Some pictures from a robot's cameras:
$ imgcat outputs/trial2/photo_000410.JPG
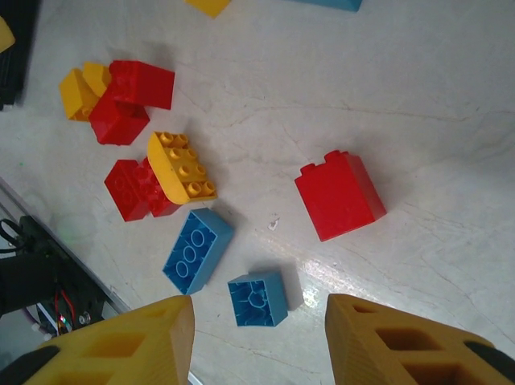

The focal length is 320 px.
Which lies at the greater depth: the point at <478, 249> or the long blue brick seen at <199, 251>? Of the point at <478, 249> and the long blue brick seen at <199, 251>, the more distant from the viewpoint is the long blue brick seen at <199, 251>.
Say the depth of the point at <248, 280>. Relative to the camera, the point at <248, 280> sits at a depth of 21.3 centimeters.
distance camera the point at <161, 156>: The point at <161, 156> has a depth from the camera of 23.8 centimeters.
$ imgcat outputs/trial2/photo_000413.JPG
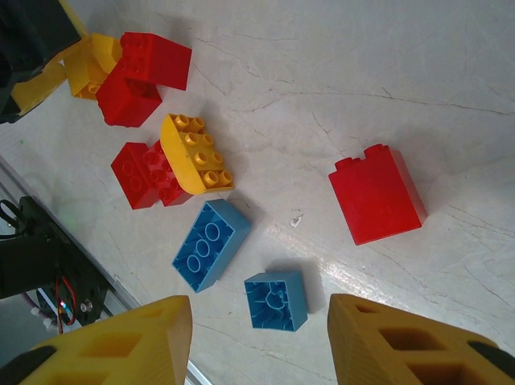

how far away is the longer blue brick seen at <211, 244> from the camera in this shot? From where the picture was taken, the longer blue brick seen at <211, 244> is about 22.3 centimeters away.
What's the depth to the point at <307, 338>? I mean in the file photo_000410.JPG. The distance between the lens and the point at <307, 338> is 21.7 centimeters.
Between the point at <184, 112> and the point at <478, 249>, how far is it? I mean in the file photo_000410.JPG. The real-world distance between the point at <478, 249> and the point at <184, 112> is approximately 22.5 centimeters.
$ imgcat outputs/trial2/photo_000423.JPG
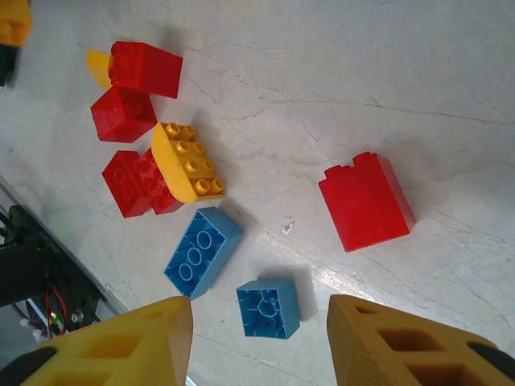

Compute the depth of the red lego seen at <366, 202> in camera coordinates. The distance between the camera and the red lego seen at <366, 202> comes out to 15.0 centimeters.
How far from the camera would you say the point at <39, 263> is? The depth of the point at <39, 263> is 35.5 centimeters.
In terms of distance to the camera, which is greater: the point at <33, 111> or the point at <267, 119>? Seen from the camera, of the point at <33, 111> and the point at <267, 119> the further one is the point at <33, 111>.
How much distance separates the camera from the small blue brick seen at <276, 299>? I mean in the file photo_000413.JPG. The small blue brick seen at <276, 299> sits 20.8 centimeters from the camera.
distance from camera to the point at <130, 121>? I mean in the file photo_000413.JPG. Seen from the camera, the point at <130, 121> lies at a depth of 27.0 centimeters.
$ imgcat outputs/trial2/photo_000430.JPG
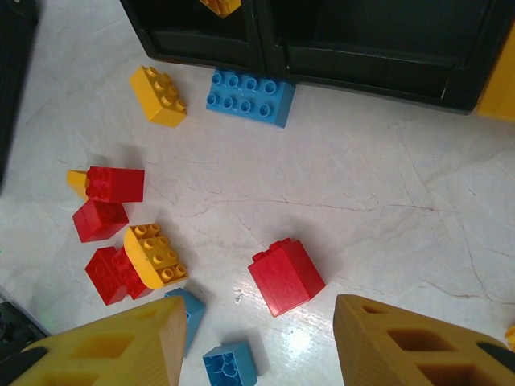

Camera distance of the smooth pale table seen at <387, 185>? From where the picture was taken, the smooth pale table seen at <387, 185> is about 20.6 centimeters away.
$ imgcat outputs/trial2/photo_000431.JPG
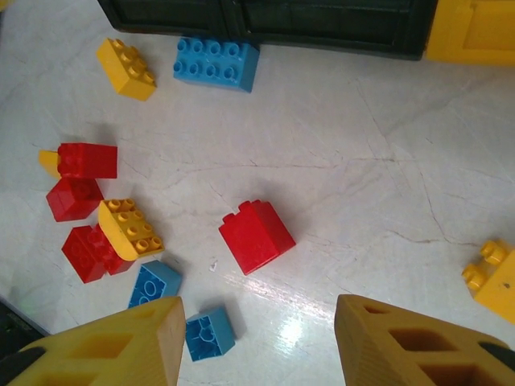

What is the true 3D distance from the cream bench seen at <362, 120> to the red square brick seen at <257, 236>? The red square brick seen at <257, 236> lies at a distance from the cream bench seen at <362, 120> of about 10.3 centimeters.
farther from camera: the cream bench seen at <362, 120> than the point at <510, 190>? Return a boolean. True
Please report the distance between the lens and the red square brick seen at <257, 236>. Measured from the camera, the red square brick seen at <257, 236> is 20.9 centimeters away.
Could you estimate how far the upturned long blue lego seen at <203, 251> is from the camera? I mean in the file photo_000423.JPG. The upturned long blue lego seen at <203, 251> is at a depth of 22.4 centimeters.
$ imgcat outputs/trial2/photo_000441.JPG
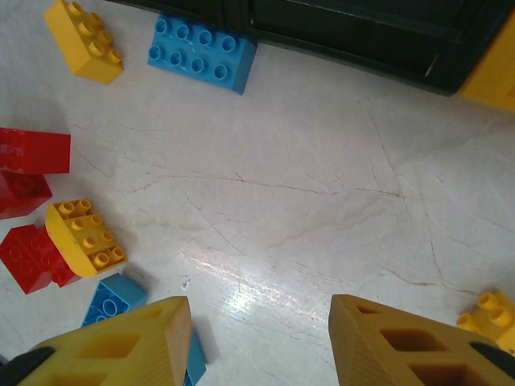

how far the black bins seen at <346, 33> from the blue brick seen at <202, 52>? The estimated distance from the blue brick seen at <202, 52> to the black bins seen at <346, 33> is 8.9 centimeters.
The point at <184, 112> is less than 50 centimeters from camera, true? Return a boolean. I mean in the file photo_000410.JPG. True
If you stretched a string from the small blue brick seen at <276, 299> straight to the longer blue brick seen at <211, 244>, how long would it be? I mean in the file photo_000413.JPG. The 3D distance between the small blue brick seen at <276, 299> and the longer blue brick seen at <211, 244> comes to 5.8 centimeters.
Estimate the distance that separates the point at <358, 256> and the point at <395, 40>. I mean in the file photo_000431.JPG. The actual distance between the point at <358, 256> and the point at <395, 40> is close to 13.1 centimeters.
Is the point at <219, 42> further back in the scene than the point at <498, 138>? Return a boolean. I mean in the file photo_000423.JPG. True
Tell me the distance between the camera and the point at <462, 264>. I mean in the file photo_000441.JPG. The distance from the camera to the point at <462, 264> is 17.5 centimeters.
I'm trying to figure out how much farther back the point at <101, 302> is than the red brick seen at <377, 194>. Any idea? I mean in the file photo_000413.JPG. How much farther the point at <101, 302> is than the red brick seen at <377, 194> from the camera: 19.3 centimeters.
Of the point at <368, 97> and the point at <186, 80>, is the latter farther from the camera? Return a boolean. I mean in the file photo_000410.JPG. True
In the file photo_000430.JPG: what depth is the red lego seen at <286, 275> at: The distance between the lens and the red lego seen at <286, 275> is 20.6 centimeters.
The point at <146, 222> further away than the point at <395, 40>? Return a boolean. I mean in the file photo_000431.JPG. True
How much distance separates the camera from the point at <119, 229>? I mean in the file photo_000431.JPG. The estimated depth of the point at <119, 229> from the camera is 26.9 centimeters.
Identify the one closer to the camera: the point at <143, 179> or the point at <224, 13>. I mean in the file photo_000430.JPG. In the comparison between the point at <143, 179> and the point at <224, 13>, the closer to the camera is the point at <224, 13>.
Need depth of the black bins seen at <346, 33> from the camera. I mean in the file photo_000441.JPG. Relative to the camera, the black bins seen at <346, 33> sit at a depth of 14.6 centimeters.
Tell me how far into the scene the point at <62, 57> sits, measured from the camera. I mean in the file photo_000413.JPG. From the lens, the point at <62, 57> is about 23.7 centimeters away.
